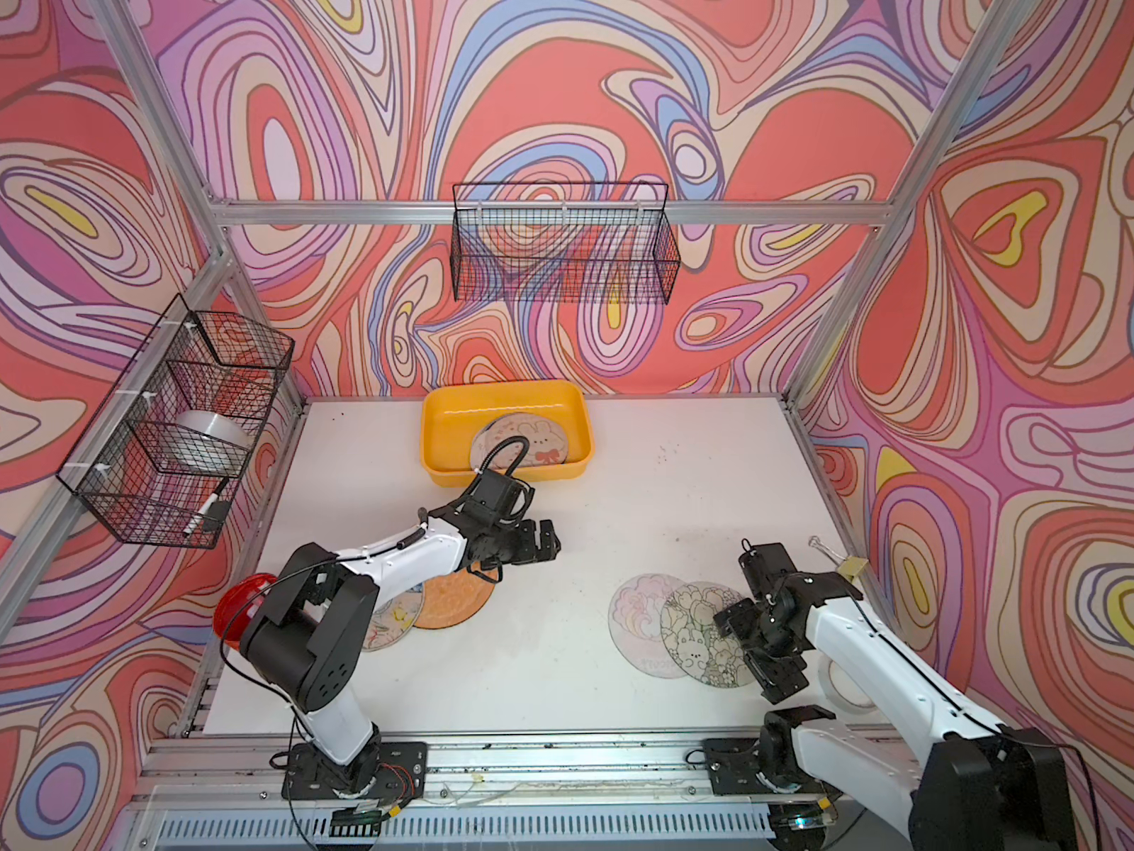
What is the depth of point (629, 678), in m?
0.84
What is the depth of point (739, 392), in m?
1.27
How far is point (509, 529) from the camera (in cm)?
80.6
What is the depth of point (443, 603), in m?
0.91
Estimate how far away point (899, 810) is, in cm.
47.6
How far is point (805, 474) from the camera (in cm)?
109.1
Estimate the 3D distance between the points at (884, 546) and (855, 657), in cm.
55.7
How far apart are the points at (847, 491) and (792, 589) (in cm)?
58.5
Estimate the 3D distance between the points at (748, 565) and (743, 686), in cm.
24.3
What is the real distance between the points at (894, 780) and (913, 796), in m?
0.07
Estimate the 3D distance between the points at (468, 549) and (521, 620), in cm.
29.7
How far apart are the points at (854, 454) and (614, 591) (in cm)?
57.3
